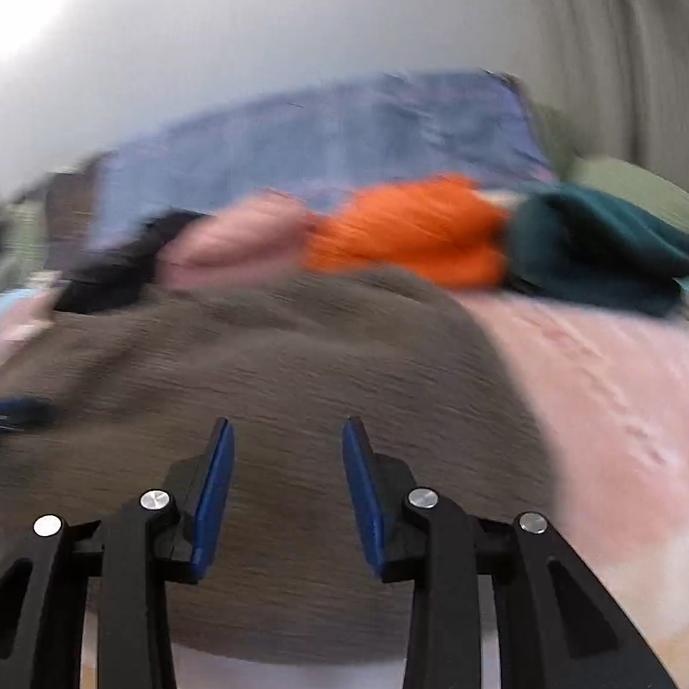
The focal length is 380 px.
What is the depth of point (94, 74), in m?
1.184
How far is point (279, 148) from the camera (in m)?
1.147
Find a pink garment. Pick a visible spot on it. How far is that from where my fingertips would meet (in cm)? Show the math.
Where the fingertips would meet: pixel (296, 440), depth ~ 12.9 cm
Pink garment: pixel (251, 243), depth ~ 52.9 cm
Ahead = object depth - fingertip depth = 52.9 - 12.9 = 40.0 cm
Right of the fingertips ~ -6.2 cm
Down from the fingertips ~ -16.9 cm
Total distance = sqrt(ahead**2 + right**2 + down**2) = sqrt(40.0**2 + (-6.2)**2 + (-16.9)**2) = 43.9 cm
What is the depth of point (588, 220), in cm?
29.3
